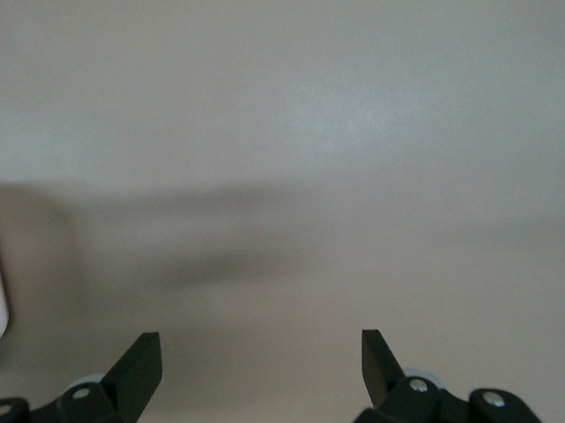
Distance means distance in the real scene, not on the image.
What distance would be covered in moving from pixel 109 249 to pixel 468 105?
490mm

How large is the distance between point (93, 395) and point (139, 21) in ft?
1.398

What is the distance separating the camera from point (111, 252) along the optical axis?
1.477 feet

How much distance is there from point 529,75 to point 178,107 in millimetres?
423

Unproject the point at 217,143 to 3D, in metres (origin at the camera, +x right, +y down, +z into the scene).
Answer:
(-0.083, -0.087, 0.423)

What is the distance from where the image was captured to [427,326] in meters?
0.460

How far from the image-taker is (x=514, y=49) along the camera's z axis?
0.398 metres

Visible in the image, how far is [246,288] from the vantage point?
1.494 ft

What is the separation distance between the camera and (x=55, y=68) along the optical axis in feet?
1.348

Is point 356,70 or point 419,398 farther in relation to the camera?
point 356,70

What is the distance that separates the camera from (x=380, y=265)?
0.447m

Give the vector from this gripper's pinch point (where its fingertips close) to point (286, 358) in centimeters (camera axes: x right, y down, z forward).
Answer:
(1.3, 14.2, 30.8)

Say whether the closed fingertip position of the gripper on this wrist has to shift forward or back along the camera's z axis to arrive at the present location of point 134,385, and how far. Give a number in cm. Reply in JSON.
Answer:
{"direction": "back", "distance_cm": 4.1}

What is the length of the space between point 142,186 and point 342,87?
27.7cm

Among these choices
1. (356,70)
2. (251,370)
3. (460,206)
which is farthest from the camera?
(251,370)

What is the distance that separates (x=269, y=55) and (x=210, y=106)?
9.3 centimetres

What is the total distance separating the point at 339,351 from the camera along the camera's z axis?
0.469 meters

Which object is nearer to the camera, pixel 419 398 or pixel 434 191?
pixel 419 398

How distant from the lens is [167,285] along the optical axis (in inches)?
17.98

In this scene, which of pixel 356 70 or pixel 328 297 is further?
pixel 328 297

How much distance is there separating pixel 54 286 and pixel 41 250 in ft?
0.170

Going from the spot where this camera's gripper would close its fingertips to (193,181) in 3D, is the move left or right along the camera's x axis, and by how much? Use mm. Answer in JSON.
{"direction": "left", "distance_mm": 104}

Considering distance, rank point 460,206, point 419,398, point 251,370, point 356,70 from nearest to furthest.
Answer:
point 419,398, point 356,70, point 460,206, point 251,370

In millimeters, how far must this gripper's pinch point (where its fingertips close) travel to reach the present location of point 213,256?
297

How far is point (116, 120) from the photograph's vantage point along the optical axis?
0.421 m

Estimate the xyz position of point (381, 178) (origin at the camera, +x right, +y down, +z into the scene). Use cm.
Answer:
(12.2, -4.3, 42.7)

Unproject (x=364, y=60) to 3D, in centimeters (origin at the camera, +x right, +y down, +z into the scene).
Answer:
(9.4, -18.1, 40.3)
